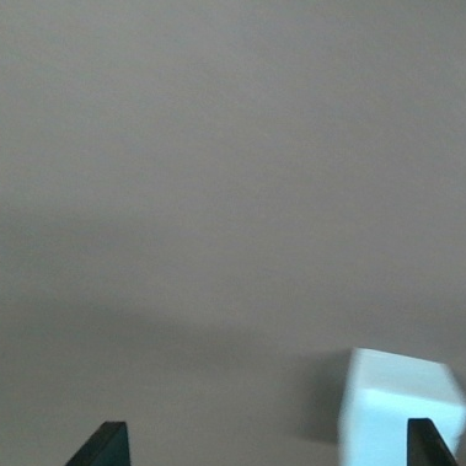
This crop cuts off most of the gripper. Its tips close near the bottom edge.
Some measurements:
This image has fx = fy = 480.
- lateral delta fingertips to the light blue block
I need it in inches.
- 2.4 inches to the right
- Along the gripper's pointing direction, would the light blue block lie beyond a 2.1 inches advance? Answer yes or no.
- yes
